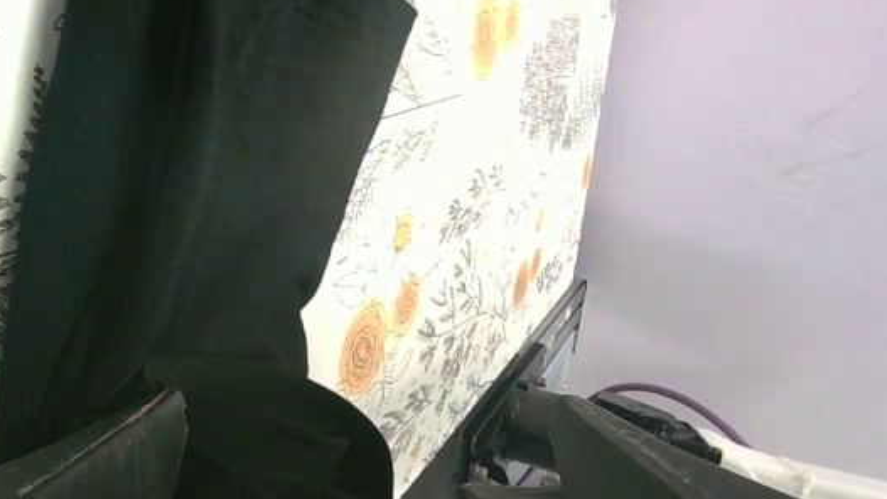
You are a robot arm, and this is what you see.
**How far do the fingertips need to slide left or right to match up with the black fabric @ 228,54?
A. left by 29 mm B. right by 29 mm**
A. left by 29 mm

**In the direction the gripper is pointing, how far off is the black fabric @ 228,54?
A. 25 mm B. 50 mm**
B. 50 mm

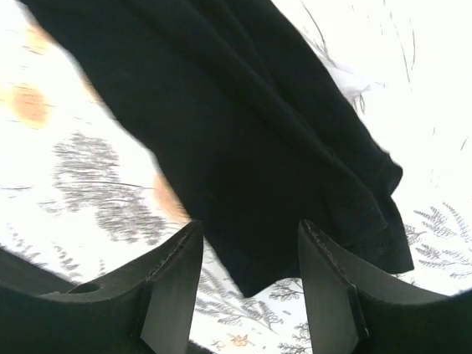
**How far do the fingertips need to slide left or right to match up with the black fabric @ 197,65?
A. left by 25 mm B. right by 25 mm**
A. left by 25 mm

**In the direction the gripper is pointing, how far off is the black fabric @ 197,65?
A. 18 mm B. 62 mm C. 34 mm**
B. 62 mm

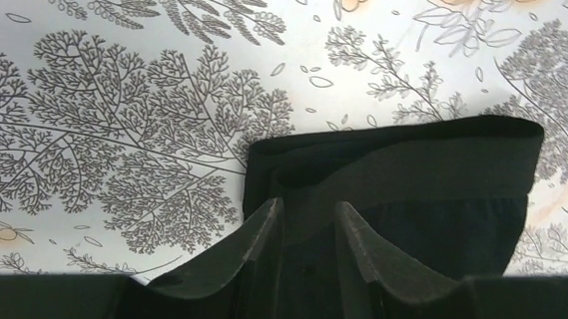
**How far do the fingertips need to slide left or right to match up with the black fabric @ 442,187?
A. right by 77 mm B. left by 77 mm**
A. right by 77 mm

**In the direction the gripper is pointing, how far off is the black fabric?
A. 52 mm B. 107 mm**
A. 52 mm

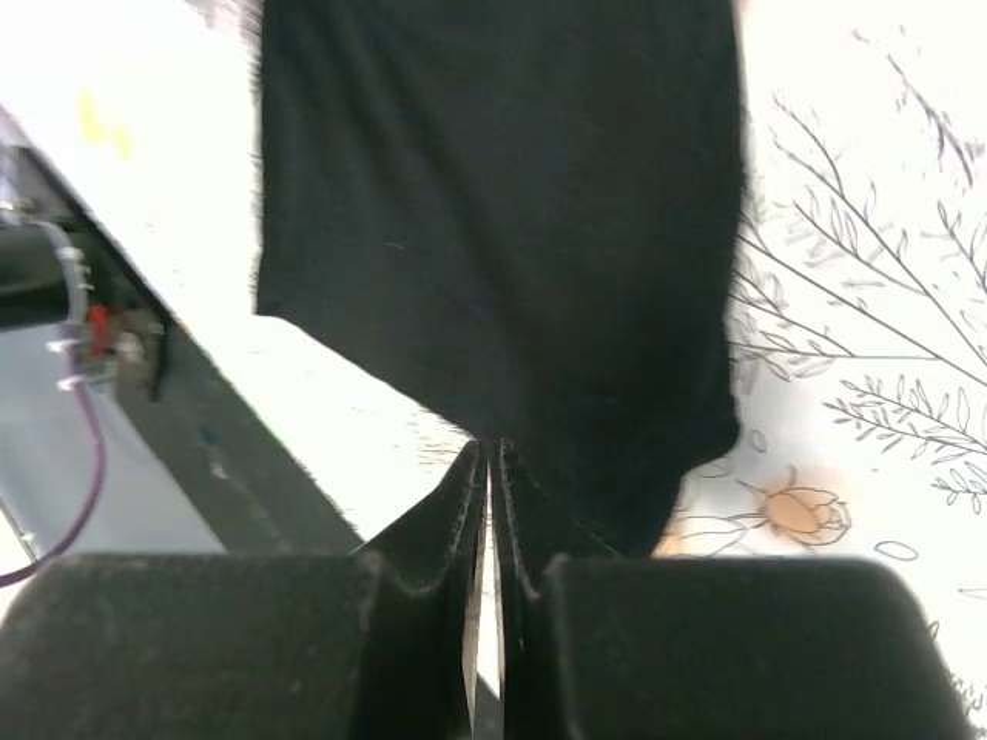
**How far do the fingertips need to slide left or right to match up with the black fabric @ 505,178?**
Right by 4 mm

**In the direction the gripper is pointing, how far off is the black fabric @ 505,178?
A. 41 mm B. 13 mm C. 23 mm D. 73 mm**
D. 73 mm

